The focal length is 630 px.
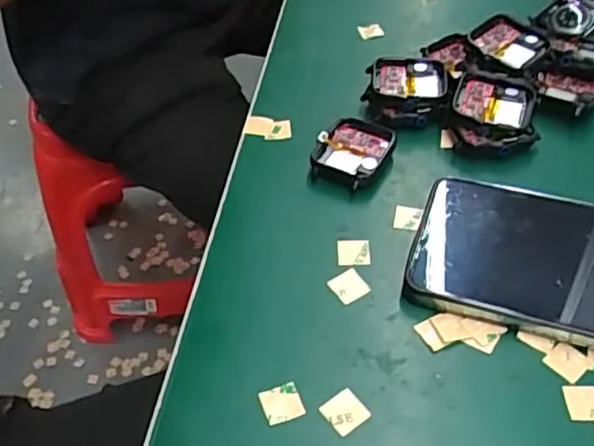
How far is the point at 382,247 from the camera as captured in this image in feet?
1.011

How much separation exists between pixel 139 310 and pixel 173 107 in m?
0.436

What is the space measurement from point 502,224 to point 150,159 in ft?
1.657

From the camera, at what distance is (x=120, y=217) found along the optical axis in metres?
1.306

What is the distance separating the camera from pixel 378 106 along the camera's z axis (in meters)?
0.365

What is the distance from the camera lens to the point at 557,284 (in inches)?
10.71

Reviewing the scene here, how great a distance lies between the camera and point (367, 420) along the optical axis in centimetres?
24.6

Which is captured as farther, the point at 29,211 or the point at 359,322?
the point at 29,211

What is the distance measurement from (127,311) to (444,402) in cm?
84.9

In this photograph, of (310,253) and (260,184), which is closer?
(310,253)

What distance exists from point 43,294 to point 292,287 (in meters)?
1.002

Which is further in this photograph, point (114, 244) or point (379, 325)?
point (114, 244)

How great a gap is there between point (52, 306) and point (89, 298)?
16.7 centimetres

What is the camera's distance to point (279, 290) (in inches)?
11.66

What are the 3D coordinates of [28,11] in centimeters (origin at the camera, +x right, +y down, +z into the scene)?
(-27.2, -21.4, 65.8)

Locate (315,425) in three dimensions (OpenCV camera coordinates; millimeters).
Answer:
(7, 80, 247)

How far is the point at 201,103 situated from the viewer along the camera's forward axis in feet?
2.303

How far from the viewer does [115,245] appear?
4.174 ft

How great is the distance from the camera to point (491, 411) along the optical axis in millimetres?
248

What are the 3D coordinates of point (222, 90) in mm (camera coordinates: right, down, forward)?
(-83, -149, 722)

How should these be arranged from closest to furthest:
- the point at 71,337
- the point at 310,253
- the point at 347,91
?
the point at 310,253
the point at 347,91
the point at 71,337

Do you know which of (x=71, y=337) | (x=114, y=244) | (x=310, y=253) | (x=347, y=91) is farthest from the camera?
(x=114, y=244)

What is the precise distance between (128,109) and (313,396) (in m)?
0.547
